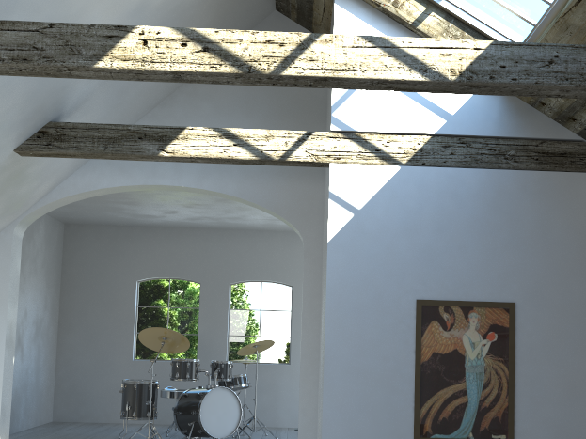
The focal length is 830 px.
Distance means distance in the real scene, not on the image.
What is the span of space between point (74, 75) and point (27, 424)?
7917mm

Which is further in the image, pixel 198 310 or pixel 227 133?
pixel 198 310

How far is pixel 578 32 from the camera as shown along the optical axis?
5.02 meters

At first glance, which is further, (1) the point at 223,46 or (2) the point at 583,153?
(2) the point at 583,153

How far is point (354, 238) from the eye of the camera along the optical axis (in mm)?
6189

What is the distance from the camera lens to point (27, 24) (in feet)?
14.4

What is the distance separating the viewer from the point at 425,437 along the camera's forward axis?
5.96 m

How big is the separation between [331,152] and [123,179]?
2204 mm

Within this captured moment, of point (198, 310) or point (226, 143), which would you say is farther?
point (198, 310)

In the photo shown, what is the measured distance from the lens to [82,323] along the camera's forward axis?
41.0 ft

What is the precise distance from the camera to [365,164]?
6307 mm

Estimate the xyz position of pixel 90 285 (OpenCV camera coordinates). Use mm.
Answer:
(-3019, 990, 12589)

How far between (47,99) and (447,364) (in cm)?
344

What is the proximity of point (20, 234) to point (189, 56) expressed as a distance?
395 cm

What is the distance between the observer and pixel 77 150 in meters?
6.32

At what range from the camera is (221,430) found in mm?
10020

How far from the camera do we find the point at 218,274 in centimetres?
1260

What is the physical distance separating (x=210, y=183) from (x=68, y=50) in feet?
10.7

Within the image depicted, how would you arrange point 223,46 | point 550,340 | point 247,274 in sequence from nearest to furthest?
point 223,46 → point 550,340 → point 247,274

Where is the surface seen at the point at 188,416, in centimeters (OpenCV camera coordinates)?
(-126, 239, 1003)

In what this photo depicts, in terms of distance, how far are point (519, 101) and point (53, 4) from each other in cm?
341

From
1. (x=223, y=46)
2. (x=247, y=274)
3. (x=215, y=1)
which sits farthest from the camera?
(x=247, y=274)

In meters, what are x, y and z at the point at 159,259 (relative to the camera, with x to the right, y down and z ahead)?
(-2.01, 0.61, 12.64)
